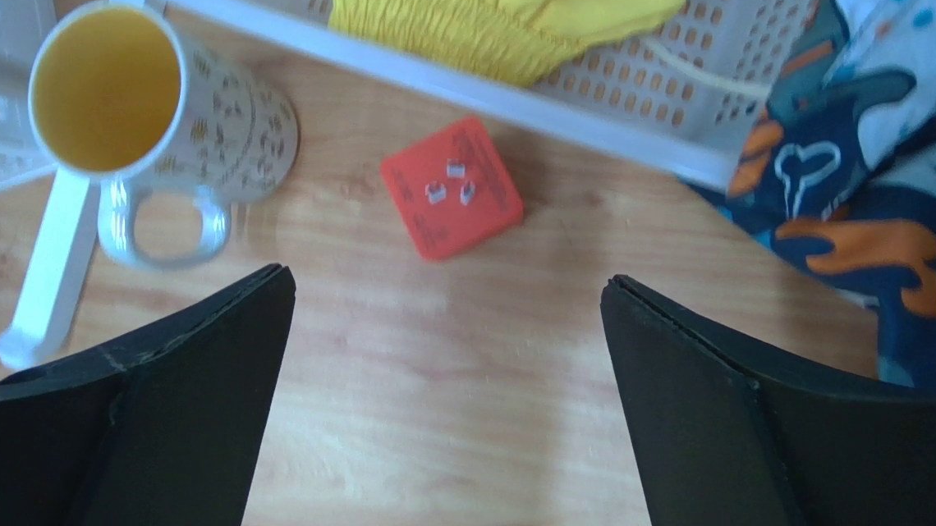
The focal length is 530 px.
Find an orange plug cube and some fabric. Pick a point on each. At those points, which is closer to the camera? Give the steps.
Orange plug cube: at (456, 196), depth ≈ 27.4 cm
Fabric: at (853, 192), depth ≈ 23.1 cm
Depths: 23.1 < 27.4
Closer to the camera: fabric
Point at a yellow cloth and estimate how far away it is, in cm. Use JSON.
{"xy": [496, 3], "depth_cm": 26.5}
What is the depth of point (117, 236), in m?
0.260
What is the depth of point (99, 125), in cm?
27.3
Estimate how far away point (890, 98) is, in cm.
18.7
